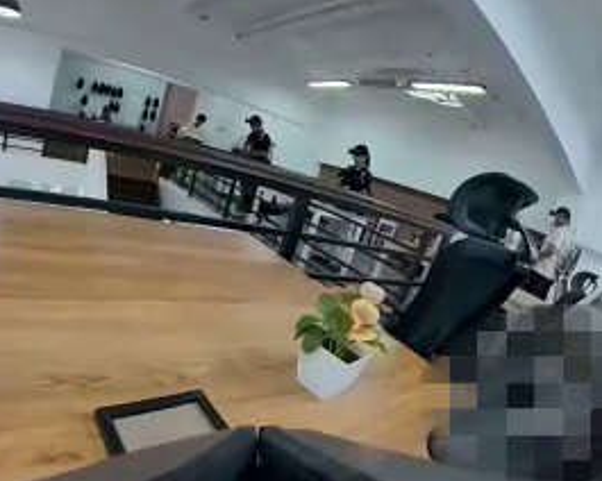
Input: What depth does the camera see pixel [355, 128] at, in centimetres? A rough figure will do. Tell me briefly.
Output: The camera is separated from pixel [355, 128] by 600 cm.
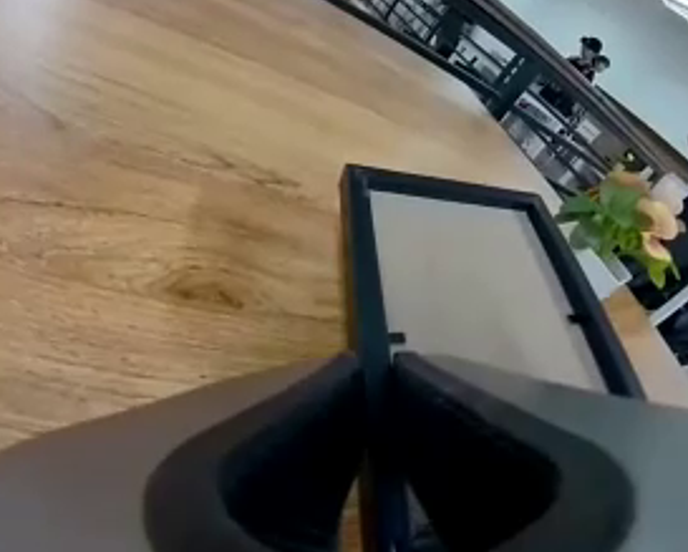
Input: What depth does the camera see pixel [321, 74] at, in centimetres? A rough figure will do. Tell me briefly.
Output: The camera is separated from pixel [321, 74] by 38 cm.
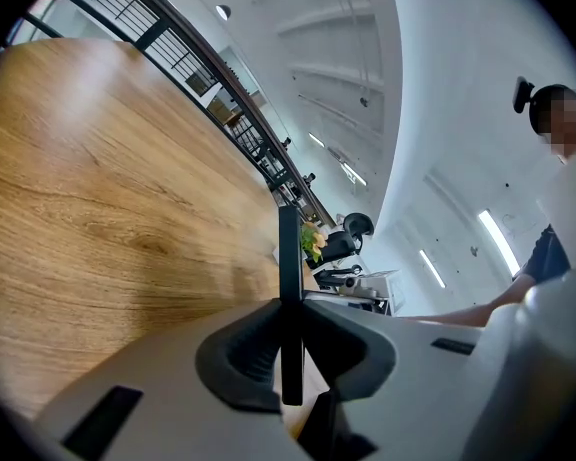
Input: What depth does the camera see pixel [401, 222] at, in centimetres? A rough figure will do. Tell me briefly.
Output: The camera is separated from pixel [401, 222] by 447 cm.
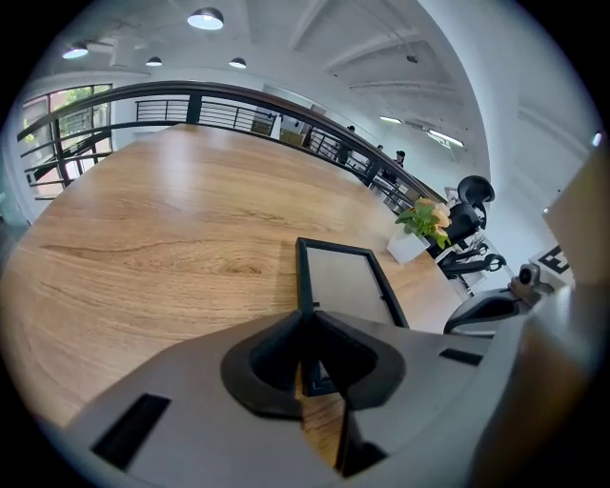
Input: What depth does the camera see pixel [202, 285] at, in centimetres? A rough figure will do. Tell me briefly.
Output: The camera is separated from pixel [202, 285] by 11 cm.
